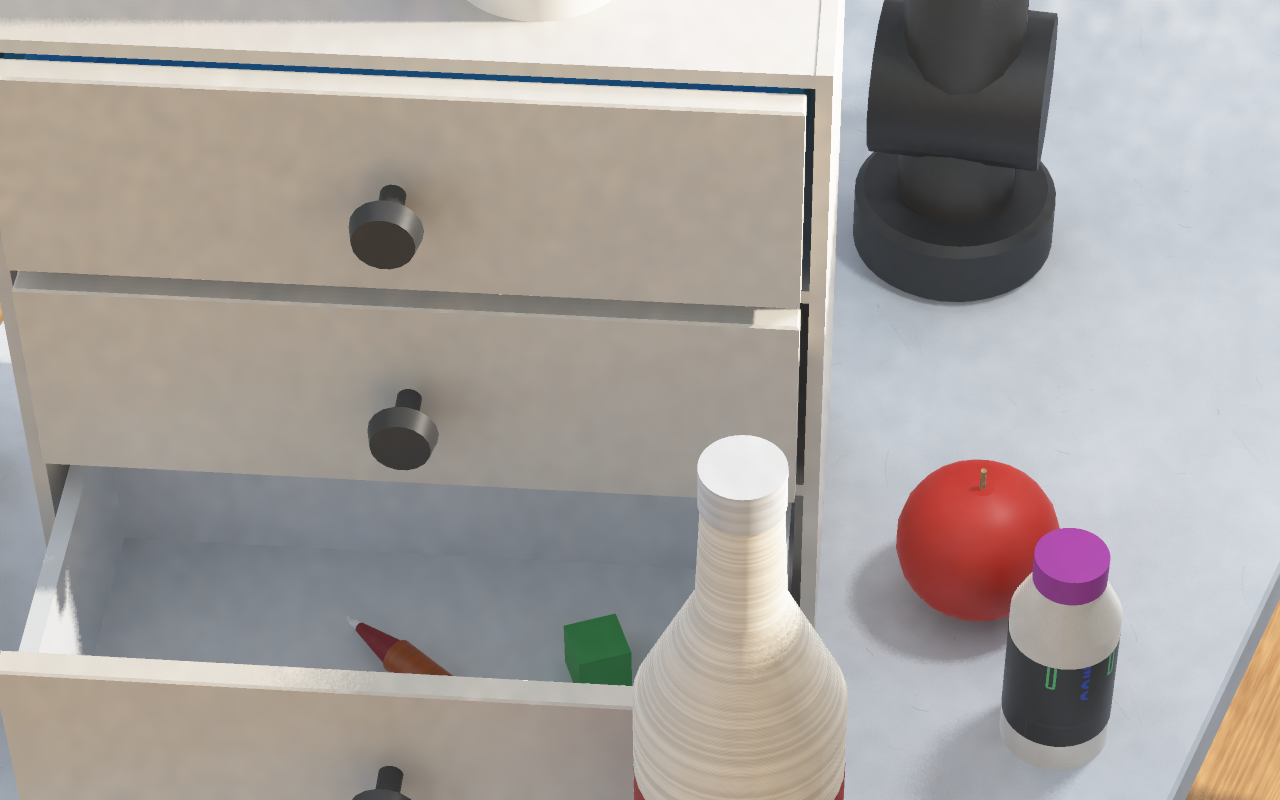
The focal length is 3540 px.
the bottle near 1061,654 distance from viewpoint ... 141 cm
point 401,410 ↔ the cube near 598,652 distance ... 16 cm
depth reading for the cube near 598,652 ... 147 cm
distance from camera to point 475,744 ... 137 cm
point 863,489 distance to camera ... 158 cm
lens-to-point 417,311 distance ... 136 cm
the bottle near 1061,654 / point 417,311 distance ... 29 cm
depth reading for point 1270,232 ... 169 cm
